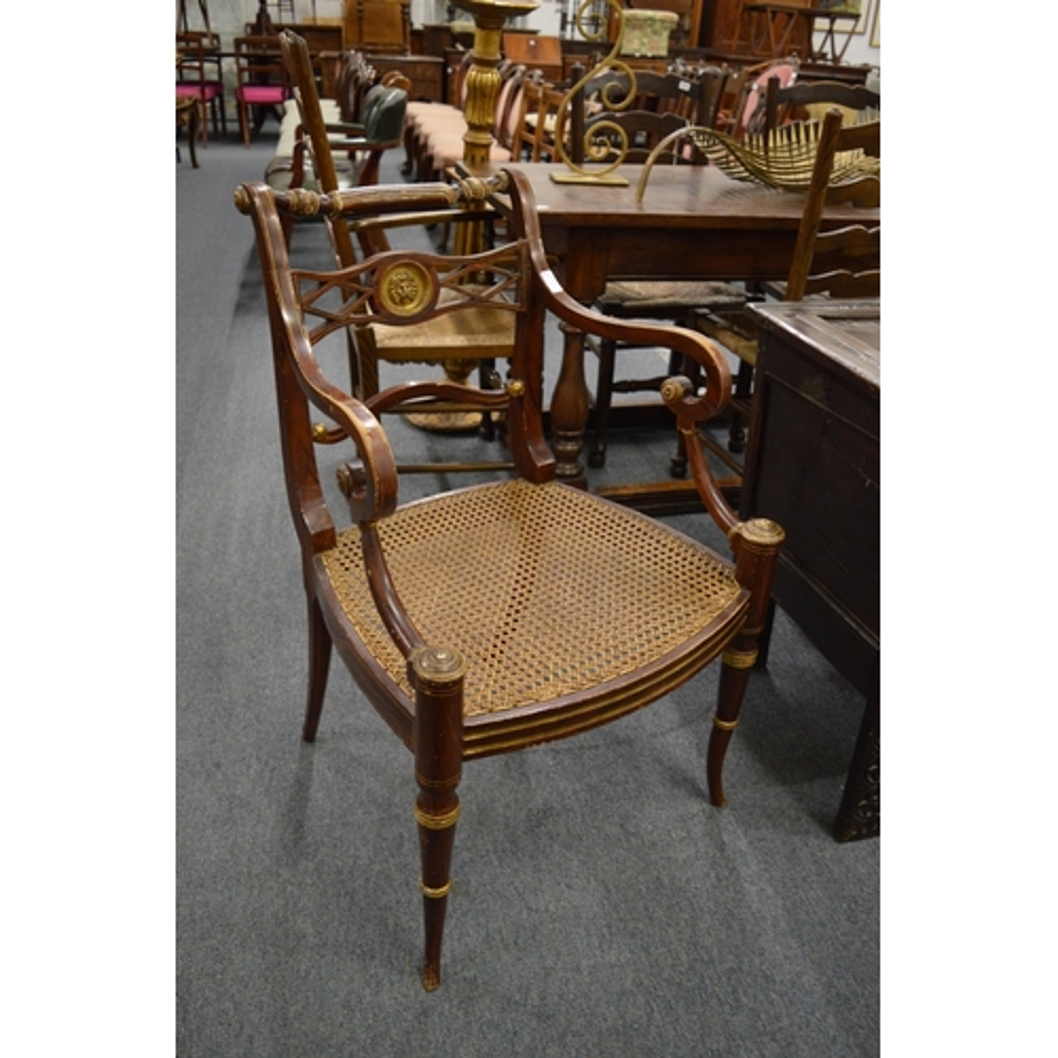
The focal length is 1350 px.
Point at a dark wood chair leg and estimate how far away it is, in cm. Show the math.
Location: (434, 788)
Edges: (430, 991), (439, 648)
Size in the image = √((439 - 430)² + (991 - 648)²) = 343 px
Real size ≈ 43.0 cm
Depth = focal length · real size / size in the image = 1350 · 43.0 / 343 = 169.2 cm
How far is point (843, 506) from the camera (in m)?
2.087
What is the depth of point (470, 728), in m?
1.708
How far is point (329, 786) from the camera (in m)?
2.221
